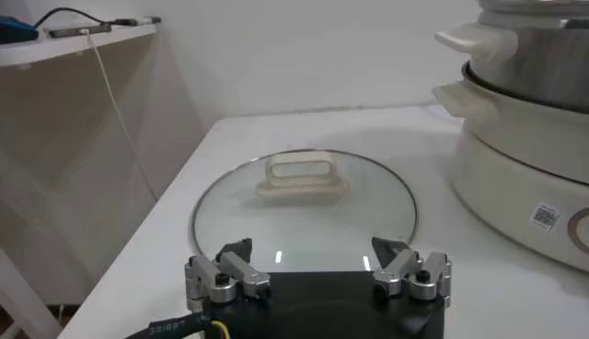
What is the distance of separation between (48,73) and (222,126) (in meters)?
0.42

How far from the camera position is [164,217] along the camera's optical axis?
1.339ft

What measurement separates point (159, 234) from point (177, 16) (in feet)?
1.52

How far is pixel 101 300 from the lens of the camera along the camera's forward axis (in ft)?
0.98

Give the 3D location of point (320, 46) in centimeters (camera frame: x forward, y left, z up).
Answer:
(62.3, -5.4, 26.3)

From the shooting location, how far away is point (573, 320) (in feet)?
0.79

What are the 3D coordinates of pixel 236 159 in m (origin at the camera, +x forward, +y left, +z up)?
(0.527, 0.102, 0.025)

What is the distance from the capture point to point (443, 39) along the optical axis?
0.29 meters

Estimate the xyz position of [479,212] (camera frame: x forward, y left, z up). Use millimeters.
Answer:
(330, -203, -41)

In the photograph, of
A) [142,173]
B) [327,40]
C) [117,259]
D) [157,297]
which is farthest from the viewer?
[142,173]

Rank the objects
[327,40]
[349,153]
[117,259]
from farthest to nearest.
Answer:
1. [327,40]
2. [349,153]
3. [117,259]

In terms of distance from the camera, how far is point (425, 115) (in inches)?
24.12

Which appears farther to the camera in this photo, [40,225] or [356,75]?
[40,225]

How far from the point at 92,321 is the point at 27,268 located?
1070 mm

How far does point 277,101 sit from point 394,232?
1.453ft

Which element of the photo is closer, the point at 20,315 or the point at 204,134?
the point at 204,134

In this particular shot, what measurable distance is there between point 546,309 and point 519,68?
0.20 m

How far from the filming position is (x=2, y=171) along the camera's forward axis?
83.0 cm

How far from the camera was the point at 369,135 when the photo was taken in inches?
22.02

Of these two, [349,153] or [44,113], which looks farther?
[44,113]

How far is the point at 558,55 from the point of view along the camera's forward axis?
0.22 meters

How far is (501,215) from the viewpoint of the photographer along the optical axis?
303 millimetres

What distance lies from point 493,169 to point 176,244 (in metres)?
0.35
